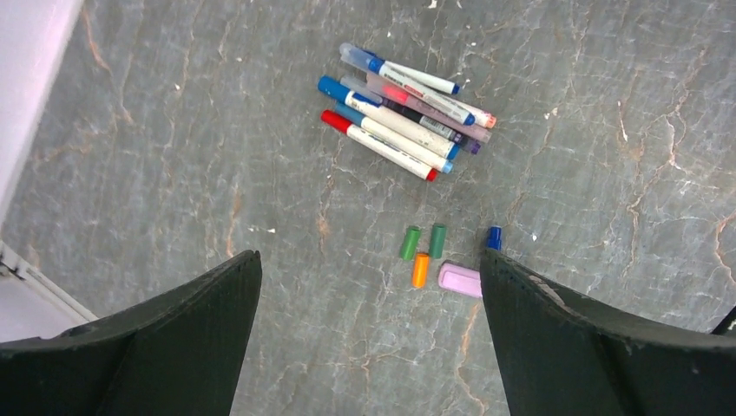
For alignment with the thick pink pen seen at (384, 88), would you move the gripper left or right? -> Right, no doubt.
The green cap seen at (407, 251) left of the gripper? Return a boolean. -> false
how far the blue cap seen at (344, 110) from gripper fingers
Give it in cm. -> roughly 23.1 centimetres
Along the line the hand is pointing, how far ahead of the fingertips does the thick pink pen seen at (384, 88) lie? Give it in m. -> I'd say 0.213 metres.
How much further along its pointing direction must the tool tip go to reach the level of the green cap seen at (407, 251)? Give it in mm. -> Something like 113 millimetres.
